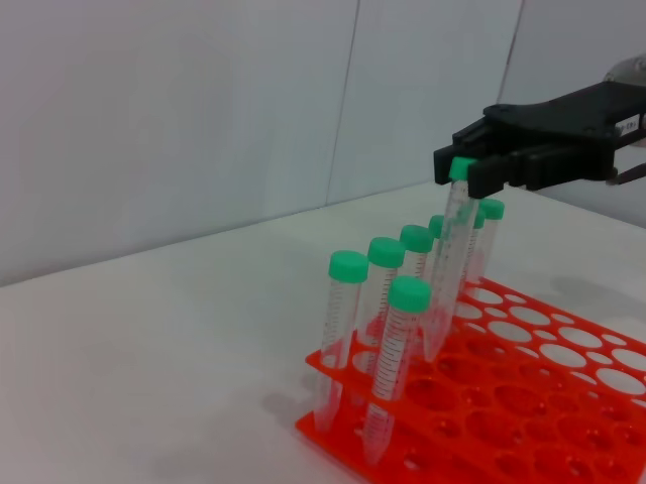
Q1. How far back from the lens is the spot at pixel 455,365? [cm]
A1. about 37.7 centimeters

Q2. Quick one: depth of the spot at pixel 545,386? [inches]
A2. about 14.6 inches

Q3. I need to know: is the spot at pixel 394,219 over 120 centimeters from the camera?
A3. no

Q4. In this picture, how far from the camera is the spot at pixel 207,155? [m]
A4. about 0.586 meters

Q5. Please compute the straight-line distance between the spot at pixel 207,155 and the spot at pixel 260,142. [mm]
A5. about 68 millimeters

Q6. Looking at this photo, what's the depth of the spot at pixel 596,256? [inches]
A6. about 29.0 inches

